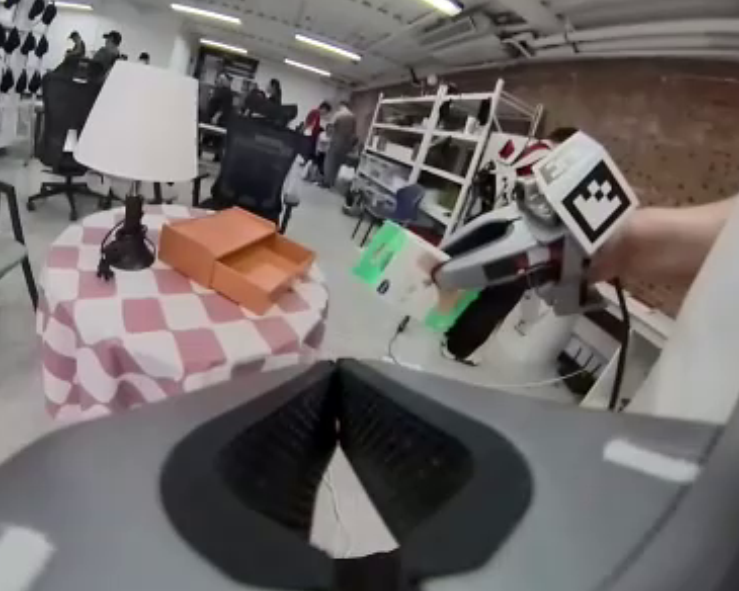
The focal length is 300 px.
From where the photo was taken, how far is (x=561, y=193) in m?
0.221

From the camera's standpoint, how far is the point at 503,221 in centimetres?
30.8

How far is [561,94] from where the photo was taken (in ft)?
7.596

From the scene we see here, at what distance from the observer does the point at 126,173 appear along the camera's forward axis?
12.83 inches

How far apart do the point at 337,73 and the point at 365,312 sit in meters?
4.415

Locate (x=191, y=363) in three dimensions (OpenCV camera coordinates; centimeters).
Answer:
(-24.1, 10.5, 39.0)

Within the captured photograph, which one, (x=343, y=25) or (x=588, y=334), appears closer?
(x=588, y=334)

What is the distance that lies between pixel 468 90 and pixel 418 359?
140.07 inches

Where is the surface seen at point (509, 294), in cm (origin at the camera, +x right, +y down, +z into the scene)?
(71.6, 1.5, 156.1)

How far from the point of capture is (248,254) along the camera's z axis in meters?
0.678

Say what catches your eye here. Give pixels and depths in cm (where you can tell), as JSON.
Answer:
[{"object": "package", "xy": [381, 254], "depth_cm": 32.2}, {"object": "container", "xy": [241, 258]}]

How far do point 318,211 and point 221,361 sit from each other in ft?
12.104

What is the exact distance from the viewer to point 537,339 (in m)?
2.189

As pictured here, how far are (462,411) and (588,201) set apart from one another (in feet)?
0.758

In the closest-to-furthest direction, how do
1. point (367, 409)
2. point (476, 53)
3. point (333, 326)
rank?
point (367, 409) → point (333, 326) → point (476, 53)

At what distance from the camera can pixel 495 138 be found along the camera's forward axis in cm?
241.8

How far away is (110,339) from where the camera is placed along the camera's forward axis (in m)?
0.346

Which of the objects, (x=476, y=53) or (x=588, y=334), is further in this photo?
(x=476, y=53)
